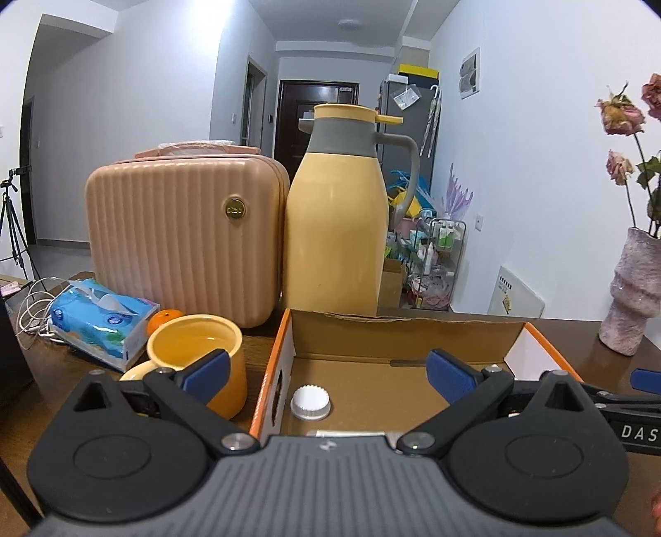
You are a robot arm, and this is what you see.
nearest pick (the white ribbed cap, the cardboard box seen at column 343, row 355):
the white ribbed cap
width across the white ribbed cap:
4.0 centimetres
